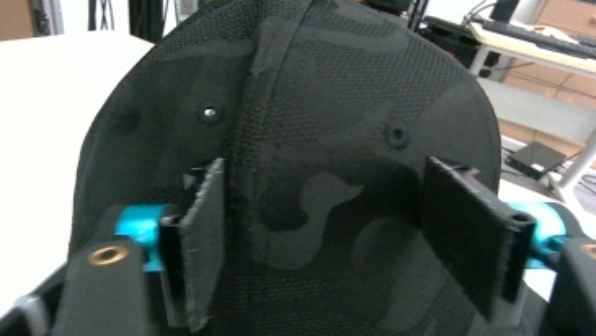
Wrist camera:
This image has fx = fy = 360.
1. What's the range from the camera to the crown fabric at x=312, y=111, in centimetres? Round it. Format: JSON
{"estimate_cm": 11}
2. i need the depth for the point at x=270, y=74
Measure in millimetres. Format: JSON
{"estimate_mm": 106}
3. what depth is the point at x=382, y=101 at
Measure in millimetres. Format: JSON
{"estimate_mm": 114}
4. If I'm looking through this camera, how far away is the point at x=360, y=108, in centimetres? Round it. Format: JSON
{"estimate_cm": 11}
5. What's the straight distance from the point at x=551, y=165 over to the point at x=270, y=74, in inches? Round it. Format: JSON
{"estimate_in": 85}
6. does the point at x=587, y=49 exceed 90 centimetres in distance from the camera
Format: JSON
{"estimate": true}
